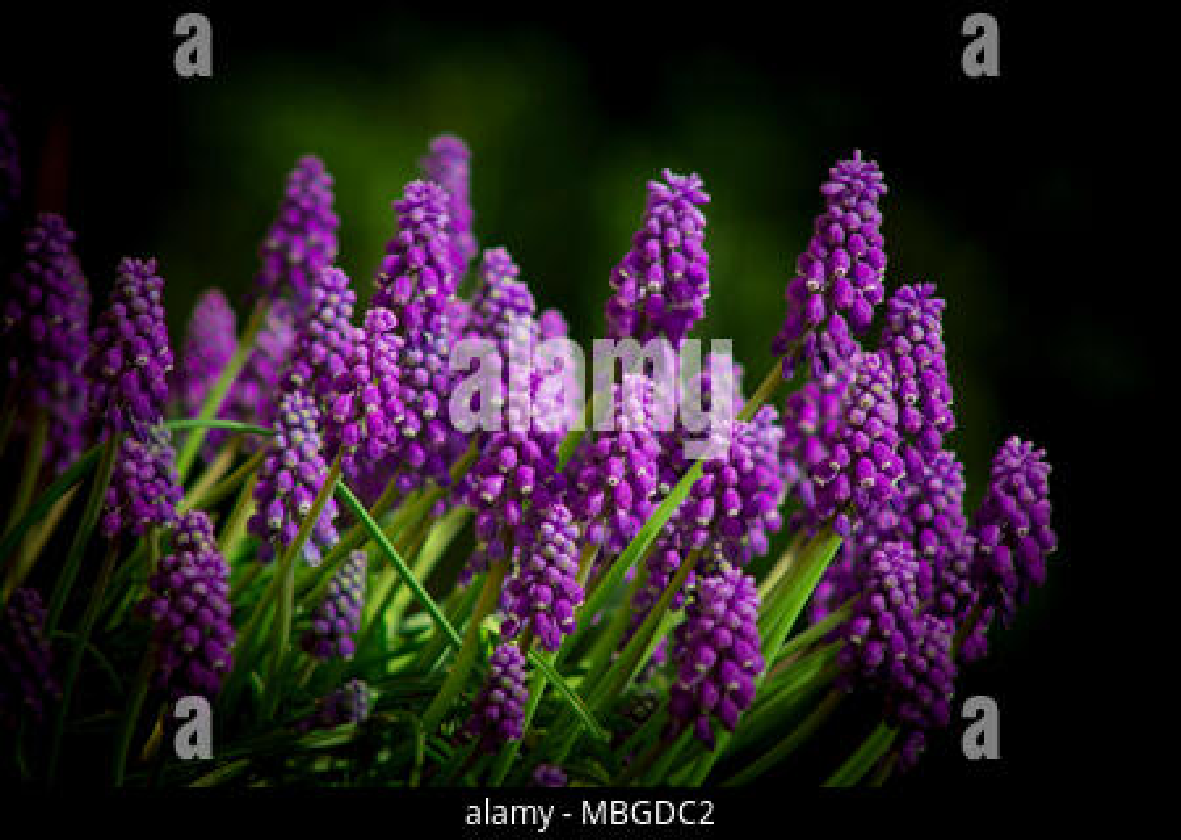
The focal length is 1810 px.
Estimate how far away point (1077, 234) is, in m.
0.554
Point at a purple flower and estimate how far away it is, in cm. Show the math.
Pixel: (838, 271)
Edges: (812, 371), (867, 161)
Size in pixels = sqrt((867 - 812)^2 + (371 - 161)^2) = 217 px
True size ≈ 5.0 cm
Distance = focal length * true size / size in pixels = 1810 * 5.0 / 217 = 41.7 cm
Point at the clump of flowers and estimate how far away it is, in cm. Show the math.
Pixel: (190, 612)
Edges: (190, 694), (192, 513)
Size in pixels = sqrt((192 - 190)^2 + (694 - 513)^2) = 181 px
True size ≈ 4.0 cm
Distance = focal length * true size / size in pixels = 1810 * 4.0 / 181 = 40.0 cm
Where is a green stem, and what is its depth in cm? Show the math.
Pixel: (290, 584)
Edges: (266, 715), (337, 455)
Size in pixels = sqrt((337 - 266)^2 + (715 - 455)^2) = 270 px
True size ≈ 6.6 cm
Distance = focal length * true size / size in pixels = 1810 * 6.6 / 270 = 44.2 cm
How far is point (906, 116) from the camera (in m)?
0.552
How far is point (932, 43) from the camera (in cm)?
50.3
